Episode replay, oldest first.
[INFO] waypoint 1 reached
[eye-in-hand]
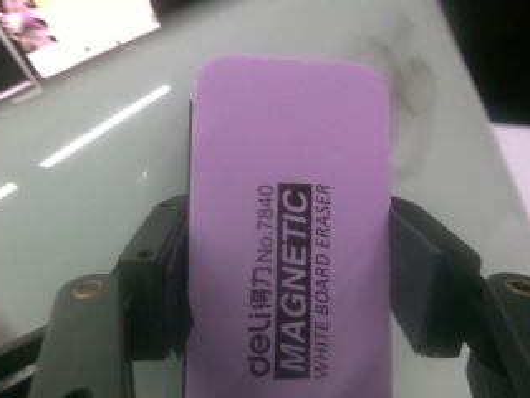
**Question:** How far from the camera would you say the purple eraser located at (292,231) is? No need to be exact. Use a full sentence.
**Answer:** Along the camera's viewing axis, the purple eraser located at (292,231) is 8cm out.

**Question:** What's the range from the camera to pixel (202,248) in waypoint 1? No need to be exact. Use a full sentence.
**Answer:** Along the camera's viewing axis, pixel (202,248) in waypoint 1 is 8cm out.

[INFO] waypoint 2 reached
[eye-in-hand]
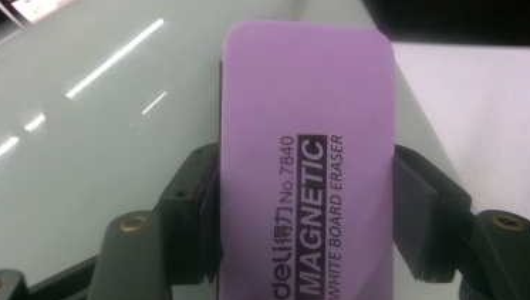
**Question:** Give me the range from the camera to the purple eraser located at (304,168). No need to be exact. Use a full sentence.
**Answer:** Along the camera's viewing axis, the purple eraser located at (304,168) is 8cm out.

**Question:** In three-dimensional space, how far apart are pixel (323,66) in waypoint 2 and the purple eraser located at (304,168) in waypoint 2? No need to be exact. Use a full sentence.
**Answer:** The distance from pixel (323,66) in waypoint 2 to the purple eraser located at (304,168) in waypoint 2 is 3cm.

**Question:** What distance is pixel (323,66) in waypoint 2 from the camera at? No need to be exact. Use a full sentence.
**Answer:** Relative to the camera, pixel (323,66) in waypoint 2 sits at a depth of 8cm.

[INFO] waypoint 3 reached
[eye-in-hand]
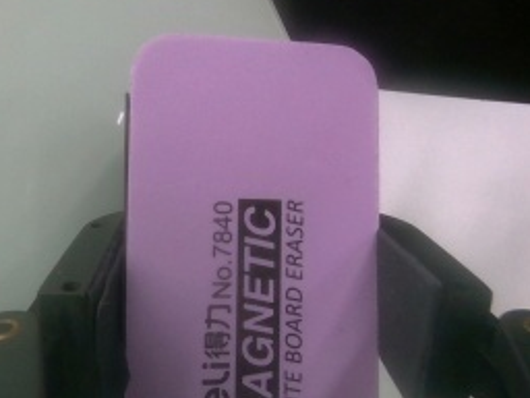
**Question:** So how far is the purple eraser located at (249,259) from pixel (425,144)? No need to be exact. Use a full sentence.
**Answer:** Going straight from the purple eraser located at (249,259) to pixel (425,144) covers 42cm.

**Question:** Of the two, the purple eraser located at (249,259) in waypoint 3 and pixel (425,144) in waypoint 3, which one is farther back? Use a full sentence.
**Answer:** Seen from the camera, of the purple eraser located at (249,259) in waypoint 3 and pixel (425,144) in waypoint 3 the further one is pixel (425,144) in waypoint 3.

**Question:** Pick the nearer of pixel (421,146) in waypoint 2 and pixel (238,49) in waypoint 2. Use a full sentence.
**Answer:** Between pixel (421,146) in waypoint 2 and pixel (238,49) in waypoint 2, the lens is nearest to pixel (238,49) in waypoint 2.

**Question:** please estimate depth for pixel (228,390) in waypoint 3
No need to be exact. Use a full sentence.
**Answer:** Pixel (228,390) in waypoint 3 sits 7cm from the camera.

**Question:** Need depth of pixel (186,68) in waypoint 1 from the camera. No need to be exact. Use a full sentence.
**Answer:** Pixel (186,68) in waypoint 1 sits 11cm from the camera.

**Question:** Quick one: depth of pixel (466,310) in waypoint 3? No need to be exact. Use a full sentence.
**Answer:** Pixel (466,310) in waypoint 3 appears at a camera distance of 7cm.

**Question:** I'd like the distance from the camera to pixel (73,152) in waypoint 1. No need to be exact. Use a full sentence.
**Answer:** Pixel (73,152) in waypoint 1 is at a depth of 9cm.

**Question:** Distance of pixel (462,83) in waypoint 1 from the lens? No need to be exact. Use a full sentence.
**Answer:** Judging by eye, pixel (462,83) in waypoint 1 is 18cm from the camera.

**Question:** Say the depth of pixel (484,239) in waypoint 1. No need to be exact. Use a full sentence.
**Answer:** Along the camera's viewing axis, pixel (484,239) in waypoint 1 is 19cm out.

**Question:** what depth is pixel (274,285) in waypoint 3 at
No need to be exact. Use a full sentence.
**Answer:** The estimated depth of pixel (274,285) in waypoint 3 from the camera is 8cm.

